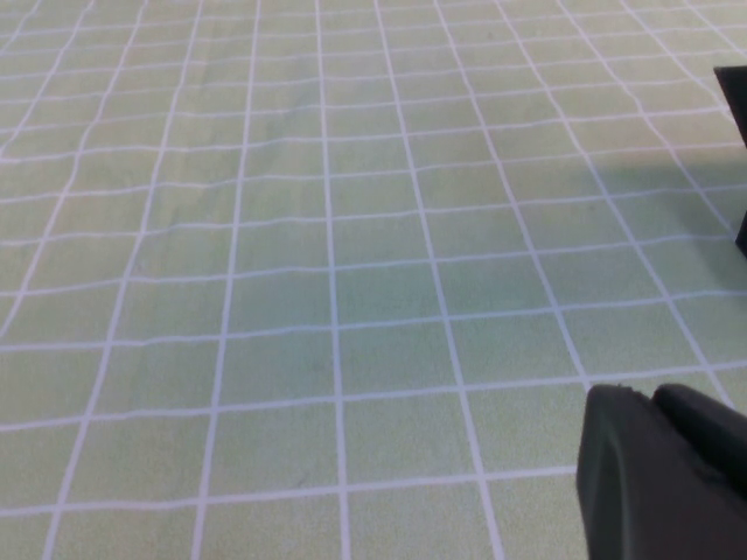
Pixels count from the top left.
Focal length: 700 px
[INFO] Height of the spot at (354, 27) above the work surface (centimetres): 0.0
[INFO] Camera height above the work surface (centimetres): 22.0
